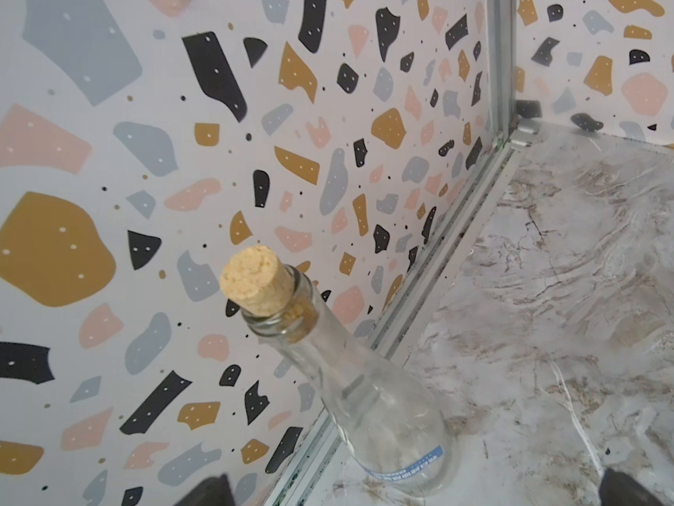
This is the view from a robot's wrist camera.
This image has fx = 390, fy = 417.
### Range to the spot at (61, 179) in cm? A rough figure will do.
27

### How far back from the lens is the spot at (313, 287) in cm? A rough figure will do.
16

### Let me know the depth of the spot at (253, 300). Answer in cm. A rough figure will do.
14

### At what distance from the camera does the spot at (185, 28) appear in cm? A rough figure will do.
29

